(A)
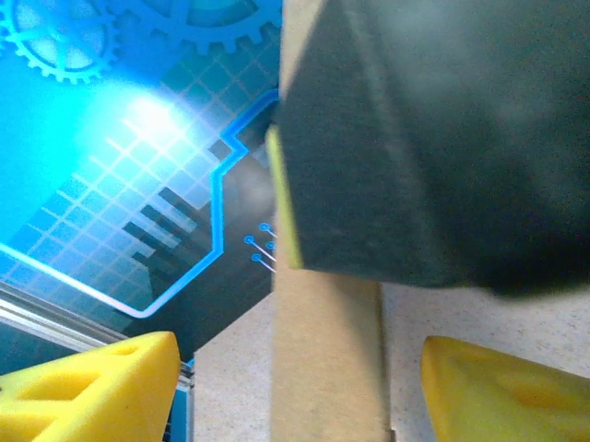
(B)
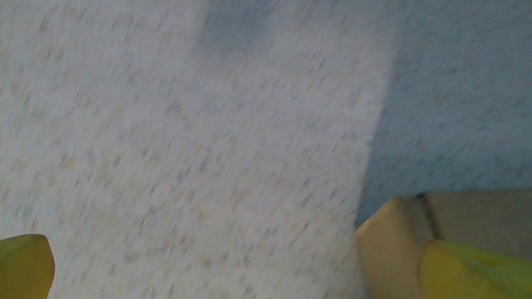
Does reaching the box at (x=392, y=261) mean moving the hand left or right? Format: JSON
{"result": "right"}
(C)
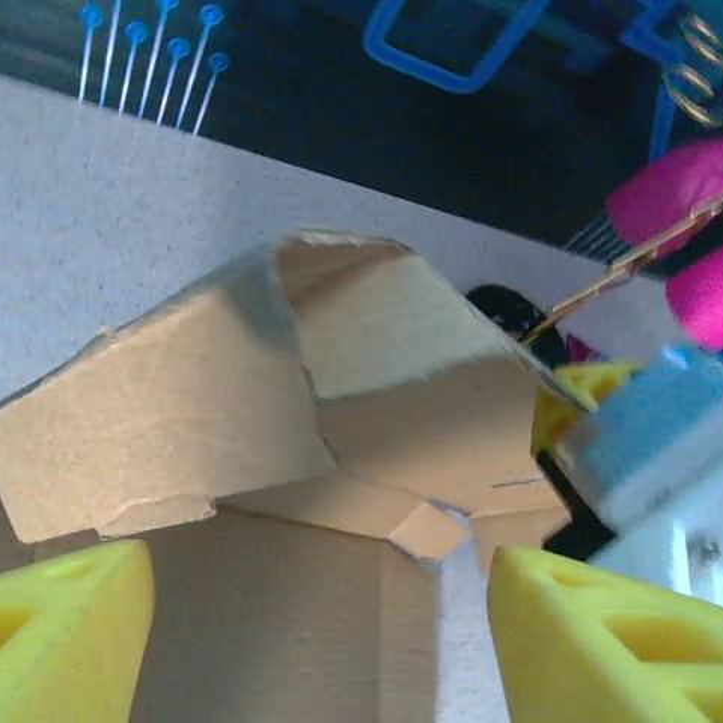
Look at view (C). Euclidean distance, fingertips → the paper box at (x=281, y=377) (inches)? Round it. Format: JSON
{"result_in": 2}
